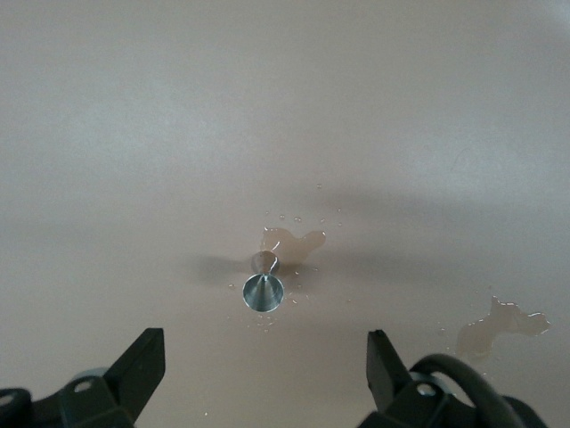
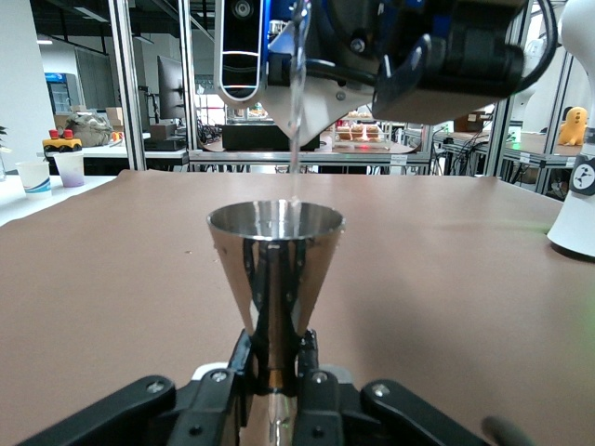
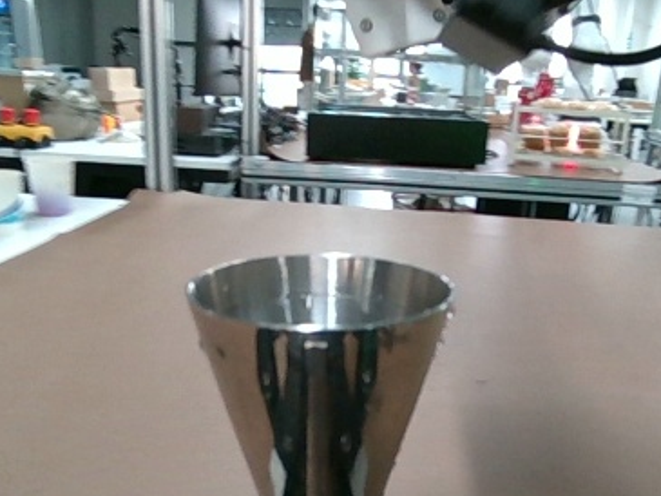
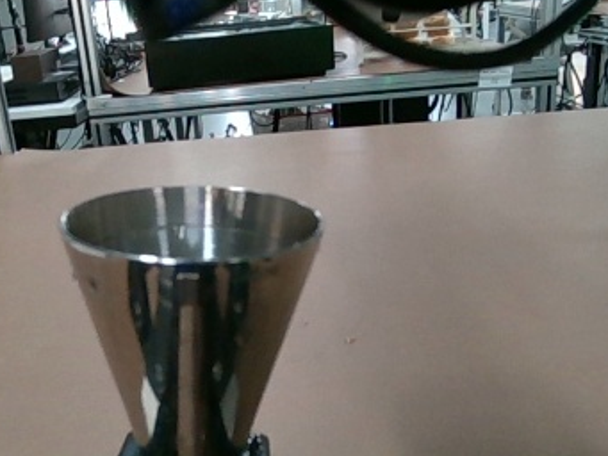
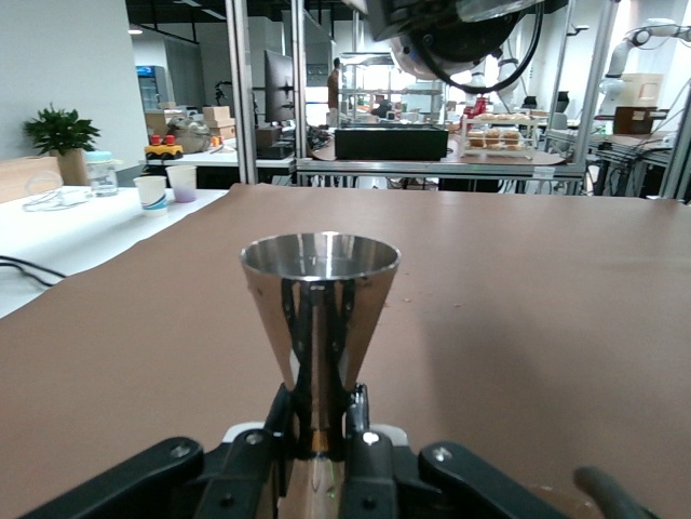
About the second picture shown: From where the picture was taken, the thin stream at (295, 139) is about twenty-two centimetres away.
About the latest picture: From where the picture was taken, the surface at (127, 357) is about forty-two centimetres away.
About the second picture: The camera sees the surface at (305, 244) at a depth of ten centimetres.
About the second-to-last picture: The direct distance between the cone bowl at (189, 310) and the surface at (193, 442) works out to three centimetres.
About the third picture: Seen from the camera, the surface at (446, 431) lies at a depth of forty-seven centimetres.
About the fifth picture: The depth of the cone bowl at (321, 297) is ten centimetres.
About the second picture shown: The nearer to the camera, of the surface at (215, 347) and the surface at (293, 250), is the surface at (293, 250).
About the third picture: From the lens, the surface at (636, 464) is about forty-four centimetres away.
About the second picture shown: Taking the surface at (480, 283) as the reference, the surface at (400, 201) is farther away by forty centimetres.
